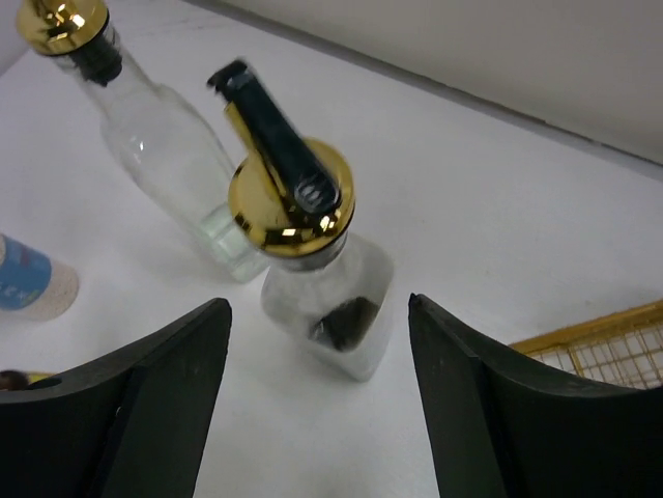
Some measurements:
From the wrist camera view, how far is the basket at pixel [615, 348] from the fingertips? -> 0.303 metres
